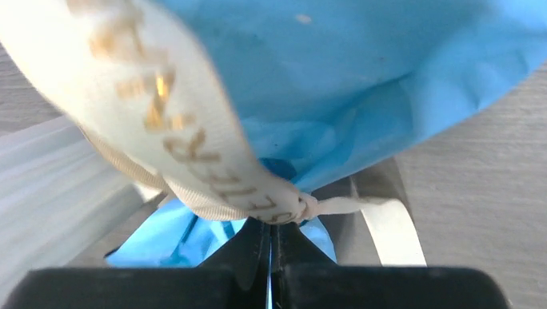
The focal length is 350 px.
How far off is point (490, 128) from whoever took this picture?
The camera is 16.0cm from point (490, 128).
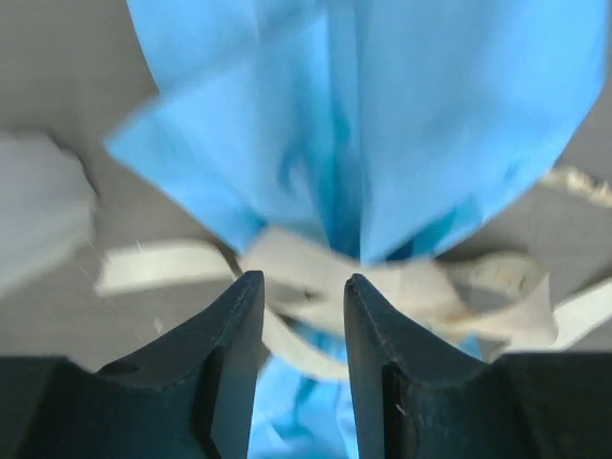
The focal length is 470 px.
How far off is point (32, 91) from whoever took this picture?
The camera is 28.2cm from point (32, 91).
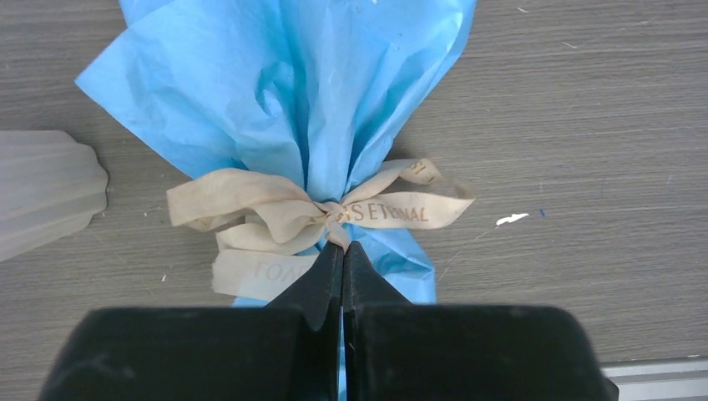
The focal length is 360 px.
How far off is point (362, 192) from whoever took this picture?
The camera is 18.1cm from point (362, 192).
